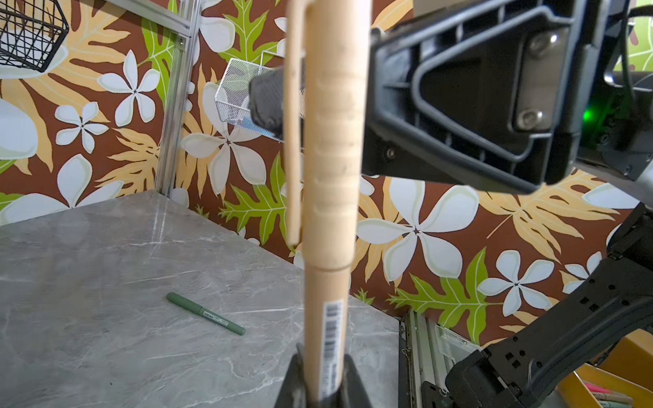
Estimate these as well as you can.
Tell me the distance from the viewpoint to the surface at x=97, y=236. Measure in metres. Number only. 0.505
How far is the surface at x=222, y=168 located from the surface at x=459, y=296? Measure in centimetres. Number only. 65.7
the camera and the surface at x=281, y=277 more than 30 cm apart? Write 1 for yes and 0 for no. 1
